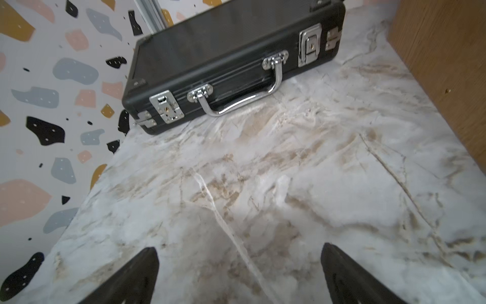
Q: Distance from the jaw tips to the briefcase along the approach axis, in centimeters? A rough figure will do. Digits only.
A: 17
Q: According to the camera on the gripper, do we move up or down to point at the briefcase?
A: up
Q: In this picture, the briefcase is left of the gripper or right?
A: left
